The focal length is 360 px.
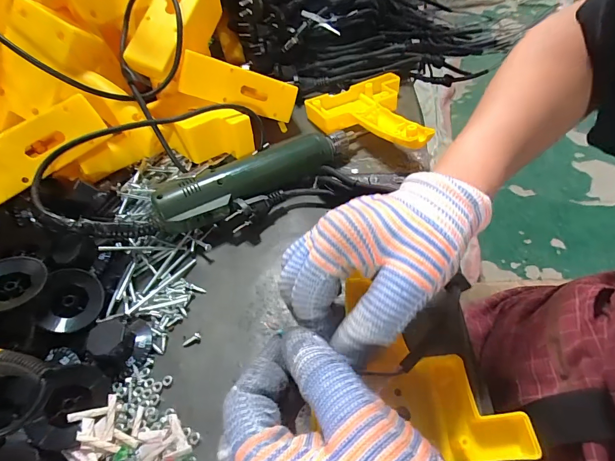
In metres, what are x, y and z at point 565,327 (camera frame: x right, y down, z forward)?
(0.212, 0.080, 0.298)

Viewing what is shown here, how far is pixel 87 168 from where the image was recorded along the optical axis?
0.34 metres

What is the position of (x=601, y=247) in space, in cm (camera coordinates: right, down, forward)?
(95.4, 5.6, 117.1)

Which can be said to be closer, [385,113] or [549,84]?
[549,84]

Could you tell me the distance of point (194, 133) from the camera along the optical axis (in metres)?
0.37

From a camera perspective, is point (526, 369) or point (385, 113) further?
point (385, 113)

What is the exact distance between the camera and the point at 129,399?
254mm

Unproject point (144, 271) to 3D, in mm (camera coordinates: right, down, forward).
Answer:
(-147, 37, 326)

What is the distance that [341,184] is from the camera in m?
0.34

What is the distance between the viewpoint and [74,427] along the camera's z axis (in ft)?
0.77

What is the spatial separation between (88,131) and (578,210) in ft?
4.98

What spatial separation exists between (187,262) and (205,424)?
13.9cm

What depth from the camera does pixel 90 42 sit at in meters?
0.35

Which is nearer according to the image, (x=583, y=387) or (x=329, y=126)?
(x=583, y=387)

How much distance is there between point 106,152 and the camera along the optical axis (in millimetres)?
353

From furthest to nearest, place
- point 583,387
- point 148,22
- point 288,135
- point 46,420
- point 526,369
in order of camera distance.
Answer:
point 288,135 > point 148,22 > point 526,369 > point 583,387 > point 46,420

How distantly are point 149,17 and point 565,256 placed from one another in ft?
4.37

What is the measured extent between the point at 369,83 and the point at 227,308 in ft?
1.11

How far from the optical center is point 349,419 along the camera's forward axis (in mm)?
136

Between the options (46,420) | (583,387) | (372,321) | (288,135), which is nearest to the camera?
(372,321)

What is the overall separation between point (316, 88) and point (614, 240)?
1.23 m

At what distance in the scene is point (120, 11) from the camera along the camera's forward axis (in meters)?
0.41

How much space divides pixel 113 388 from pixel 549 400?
1.034 ft
